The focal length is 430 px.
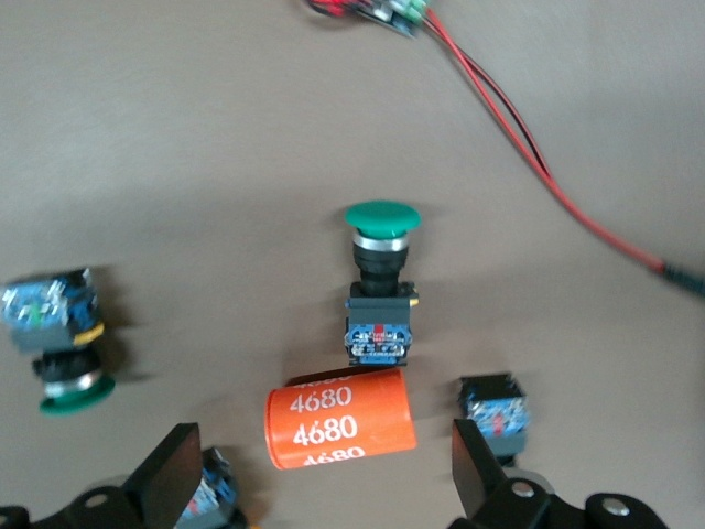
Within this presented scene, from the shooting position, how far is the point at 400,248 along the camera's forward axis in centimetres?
21.6

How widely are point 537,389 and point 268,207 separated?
20.1cm

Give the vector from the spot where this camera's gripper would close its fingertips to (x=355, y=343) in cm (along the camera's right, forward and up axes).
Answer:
(1.0, 6.8, 2.2)

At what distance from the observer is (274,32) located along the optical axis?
209 mm

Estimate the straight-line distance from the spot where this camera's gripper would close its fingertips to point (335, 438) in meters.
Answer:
0.075

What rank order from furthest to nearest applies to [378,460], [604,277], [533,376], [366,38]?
1. [378,460]
2. [533,376]
3. [604,277]
4. [366,38]

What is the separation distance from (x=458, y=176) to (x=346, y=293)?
9.1 centimetres

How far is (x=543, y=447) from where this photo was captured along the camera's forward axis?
284mm

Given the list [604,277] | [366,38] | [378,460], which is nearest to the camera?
[366,38]

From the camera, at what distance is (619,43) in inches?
8.27

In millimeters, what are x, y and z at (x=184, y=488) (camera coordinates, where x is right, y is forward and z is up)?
(-54, 134, -70)

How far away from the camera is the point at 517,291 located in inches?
9.86

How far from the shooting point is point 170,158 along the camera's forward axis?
22.7cm

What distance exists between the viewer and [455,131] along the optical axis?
22.3 centimetres

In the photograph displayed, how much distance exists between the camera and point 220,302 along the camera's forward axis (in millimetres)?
253

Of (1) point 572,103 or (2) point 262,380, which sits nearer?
(1) point 572,103

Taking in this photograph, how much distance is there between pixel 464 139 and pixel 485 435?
16.8 centimetres

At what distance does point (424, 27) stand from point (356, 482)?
281 millimetres

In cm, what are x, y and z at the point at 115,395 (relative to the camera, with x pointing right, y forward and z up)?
(-15.5, 27.2, -8.1)

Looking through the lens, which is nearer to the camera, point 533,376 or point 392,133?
point 392,133

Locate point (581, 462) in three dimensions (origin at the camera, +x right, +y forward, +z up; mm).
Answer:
(153, 287, -131)

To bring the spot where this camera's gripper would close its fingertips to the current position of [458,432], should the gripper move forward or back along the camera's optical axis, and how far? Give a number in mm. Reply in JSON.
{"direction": "back", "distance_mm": 26}

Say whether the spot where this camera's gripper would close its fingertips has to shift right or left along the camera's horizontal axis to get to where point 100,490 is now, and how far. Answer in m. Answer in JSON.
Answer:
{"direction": "left", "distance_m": 0.053}

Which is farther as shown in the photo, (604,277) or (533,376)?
(533,376)

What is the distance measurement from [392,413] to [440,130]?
15.3cm

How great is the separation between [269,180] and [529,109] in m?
0.141

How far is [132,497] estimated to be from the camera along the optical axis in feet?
0.357
